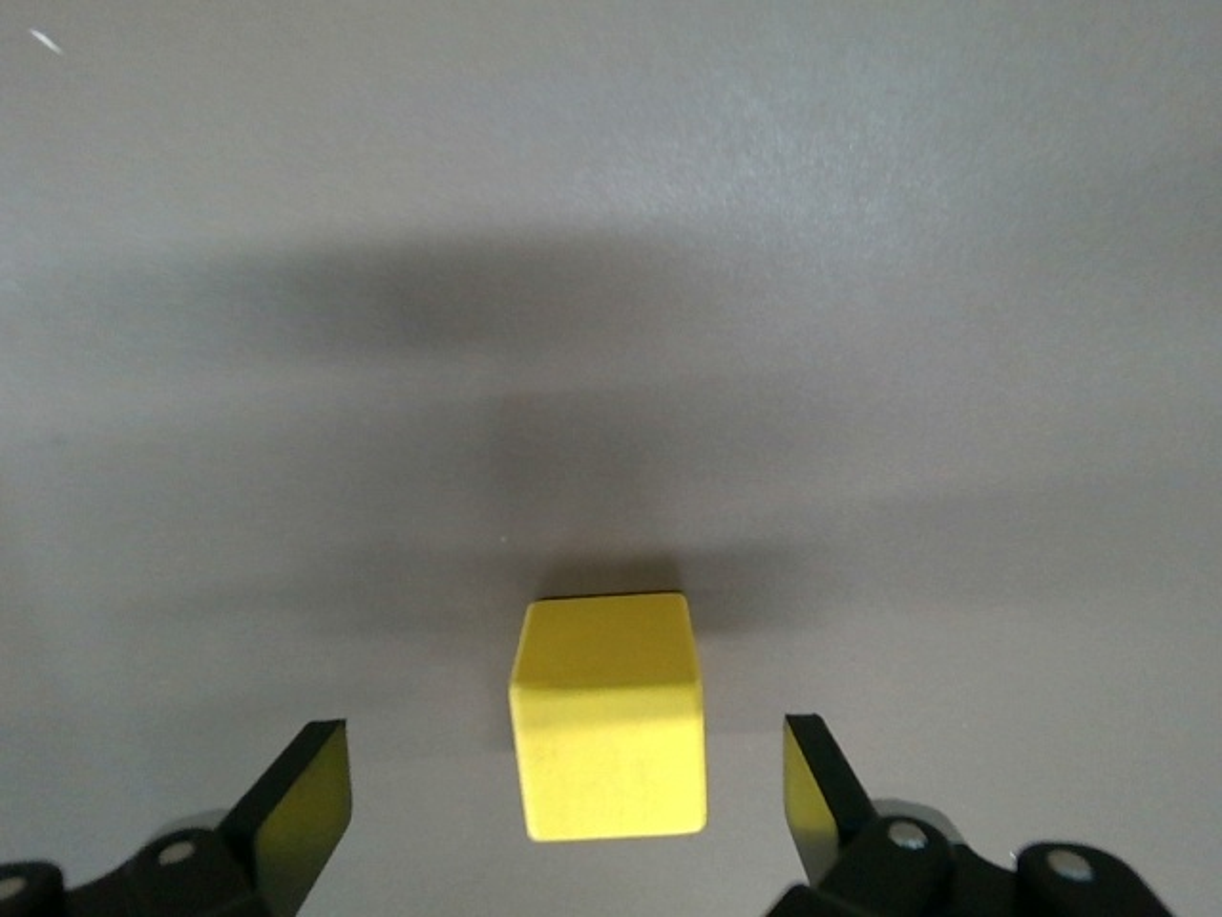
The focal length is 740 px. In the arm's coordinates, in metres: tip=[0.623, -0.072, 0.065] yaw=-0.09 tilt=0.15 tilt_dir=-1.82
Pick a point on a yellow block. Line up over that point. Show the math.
Yellow block: pixel (604, 686)
Spot straight below the gripper: (576, 652)
Offset right in the image ~ 0.007 m
Offset up in the image ~ -0.003 m
Image right, in the arm's axes = (cos(yaw), sin(yaw)) = (cos(-0.09), sin(-0.09)) = (0.996, -0.090)
Image up, in the arm's axes = (-sin(yaw), cos(yaw)) = (0.090, 0.996)
Move = offset right * image right + offset up * image up = 0.007 * (0.996, -0.090) + (-0.003) * (0.090, 0.996) = (0.007, -0.004) m
New position = tip + move = (0.623, -0.072) + (0.007, -0.004) = (0.630, -0.076) m
Distance to move = sqrt(0.007**2 + (-0.004)**2) = 0.008 m
Already lined up (within 0.02 m)? 0.008 < 0.02, so yes
